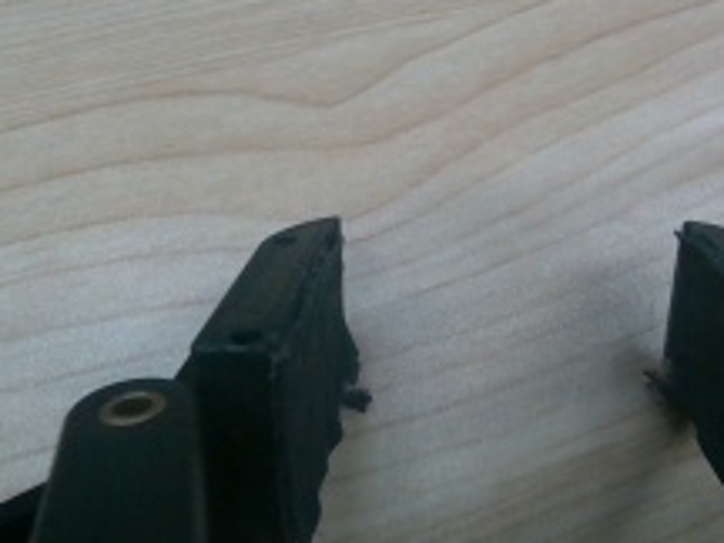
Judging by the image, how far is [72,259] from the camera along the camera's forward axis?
0.122 meters

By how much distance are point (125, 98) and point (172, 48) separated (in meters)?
0.014

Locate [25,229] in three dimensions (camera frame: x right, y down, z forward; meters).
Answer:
(-0.055, -0.007, 0.126)

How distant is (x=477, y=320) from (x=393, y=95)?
0.155 feet

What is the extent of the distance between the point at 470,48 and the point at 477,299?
0.054 m

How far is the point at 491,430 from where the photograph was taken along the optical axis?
103mm

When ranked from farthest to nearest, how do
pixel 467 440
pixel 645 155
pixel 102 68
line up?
pixel 102 68, pixel 645 155, pixel 467 440

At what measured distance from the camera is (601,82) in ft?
0.430

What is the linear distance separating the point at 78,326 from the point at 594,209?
0.275ft

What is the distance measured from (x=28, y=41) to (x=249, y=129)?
2.00 inches

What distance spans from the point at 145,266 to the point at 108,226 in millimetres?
11

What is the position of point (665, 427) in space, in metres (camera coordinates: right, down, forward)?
(0.043, 0.022, 0.100)

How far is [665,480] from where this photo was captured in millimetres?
97

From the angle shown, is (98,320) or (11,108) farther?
(11,108)

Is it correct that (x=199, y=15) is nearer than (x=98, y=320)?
No

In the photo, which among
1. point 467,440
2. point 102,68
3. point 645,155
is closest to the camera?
point 467,440

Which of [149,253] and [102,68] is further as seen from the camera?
[102,68]

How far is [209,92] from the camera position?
137 millimetres

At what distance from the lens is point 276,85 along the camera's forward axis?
13.7 cm

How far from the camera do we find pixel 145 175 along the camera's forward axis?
129 millimetres

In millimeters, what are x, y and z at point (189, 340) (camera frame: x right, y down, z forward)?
(-26, 10, 113)

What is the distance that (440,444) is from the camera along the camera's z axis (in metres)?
0.102

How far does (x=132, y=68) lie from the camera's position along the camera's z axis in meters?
0.142
